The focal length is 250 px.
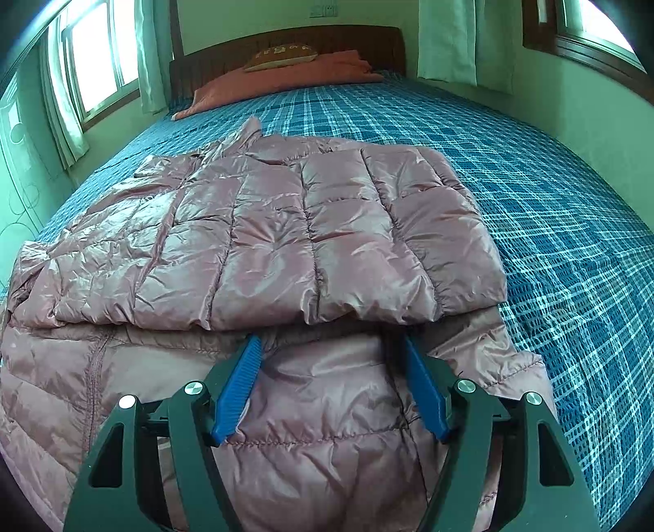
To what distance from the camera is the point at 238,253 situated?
13.9cm

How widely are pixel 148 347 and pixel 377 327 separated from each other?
0.129 m

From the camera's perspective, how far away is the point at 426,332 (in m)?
0.113

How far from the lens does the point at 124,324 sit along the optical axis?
0.382 ft

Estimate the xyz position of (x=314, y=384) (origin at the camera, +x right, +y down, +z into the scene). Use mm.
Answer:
(-7, 48, 102)

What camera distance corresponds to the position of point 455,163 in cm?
25.6

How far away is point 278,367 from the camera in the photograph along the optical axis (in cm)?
10.9

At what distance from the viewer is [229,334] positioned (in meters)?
0.118

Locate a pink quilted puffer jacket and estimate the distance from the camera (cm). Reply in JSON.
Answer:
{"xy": [285, 228], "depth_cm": 15.3}

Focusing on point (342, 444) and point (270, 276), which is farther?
point (270, 276)

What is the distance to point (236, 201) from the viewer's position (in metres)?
0.180

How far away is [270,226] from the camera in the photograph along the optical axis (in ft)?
0.511

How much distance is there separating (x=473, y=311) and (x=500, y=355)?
28 mm

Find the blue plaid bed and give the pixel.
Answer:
(551, 204)

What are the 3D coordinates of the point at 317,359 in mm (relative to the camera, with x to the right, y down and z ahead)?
(-5, 39, 109)

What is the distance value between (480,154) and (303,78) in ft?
3.114

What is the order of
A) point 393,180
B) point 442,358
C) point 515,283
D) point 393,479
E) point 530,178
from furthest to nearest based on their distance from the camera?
point 530,178, point 393,180, point 515,283, point 442,358, point 393,479

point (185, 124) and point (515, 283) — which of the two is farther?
point (185, 124)

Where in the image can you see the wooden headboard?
(348, 39)

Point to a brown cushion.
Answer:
(282, 55)

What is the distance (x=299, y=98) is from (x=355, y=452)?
32.39 inches

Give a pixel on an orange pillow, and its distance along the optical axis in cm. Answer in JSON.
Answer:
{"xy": [285, 77], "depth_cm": 85.1}
